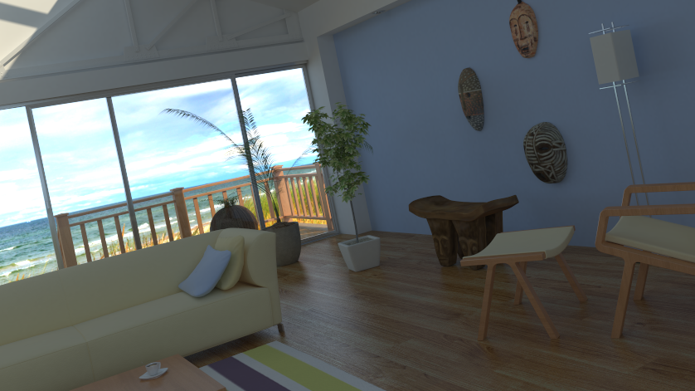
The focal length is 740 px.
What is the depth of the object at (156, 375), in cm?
357.2
